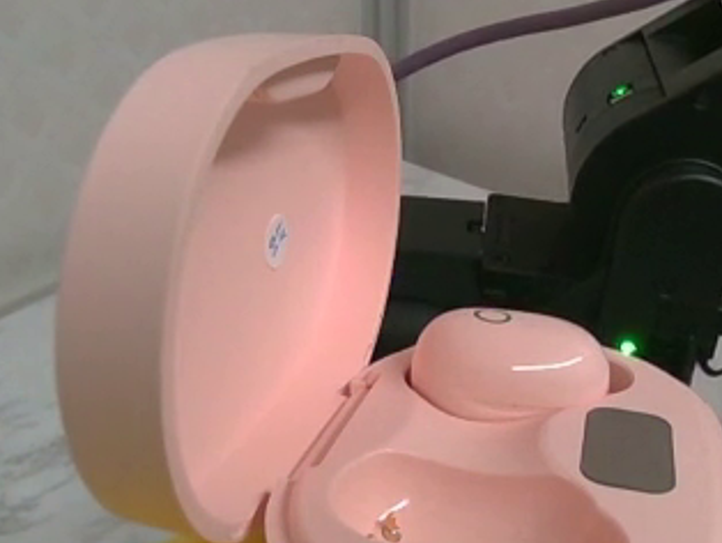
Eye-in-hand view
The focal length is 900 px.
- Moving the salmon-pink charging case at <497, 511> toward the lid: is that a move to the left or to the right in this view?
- left
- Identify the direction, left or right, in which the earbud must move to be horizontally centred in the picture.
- left
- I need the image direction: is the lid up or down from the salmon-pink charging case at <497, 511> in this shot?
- up
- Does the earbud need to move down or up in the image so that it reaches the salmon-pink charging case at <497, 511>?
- down
